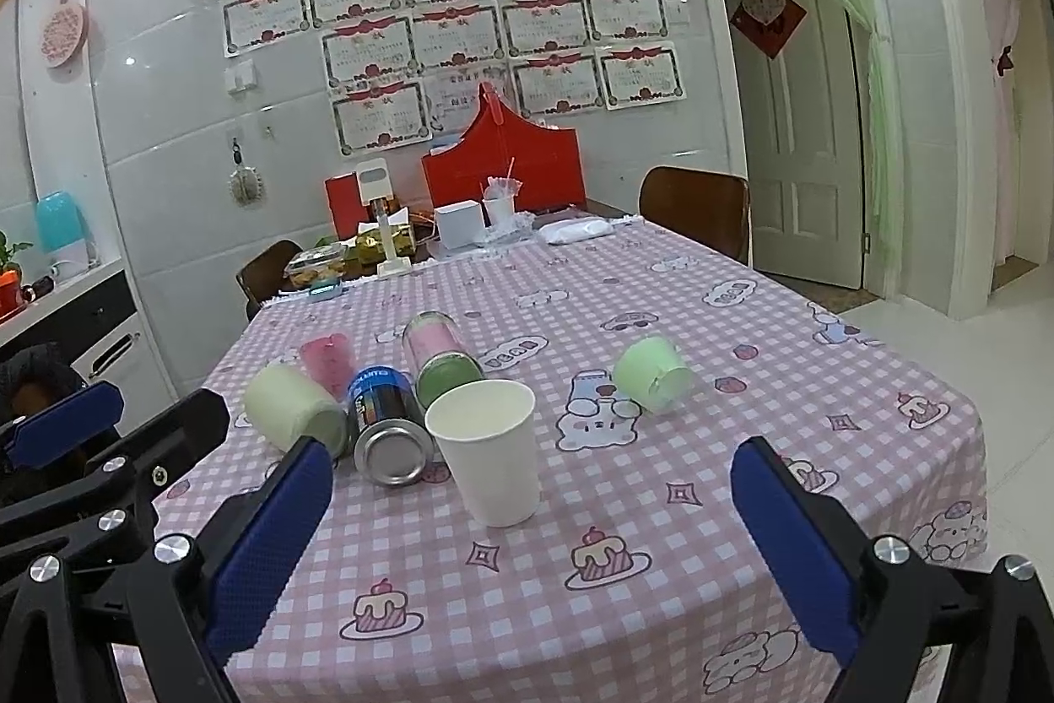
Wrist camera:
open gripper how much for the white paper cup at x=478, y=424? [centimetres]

6.0

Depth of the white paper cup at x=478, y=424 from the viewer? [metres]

0.339

